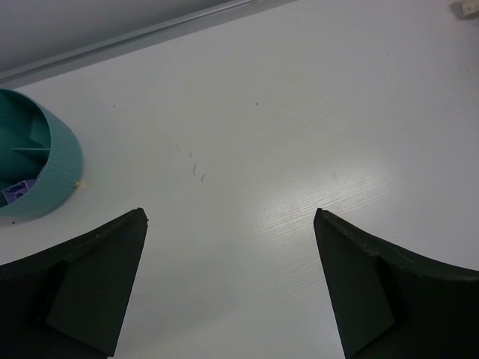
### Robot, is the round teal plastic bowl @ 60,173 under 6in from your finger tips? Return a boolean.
false

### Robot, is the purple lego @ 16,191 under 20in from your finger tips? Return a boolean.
true

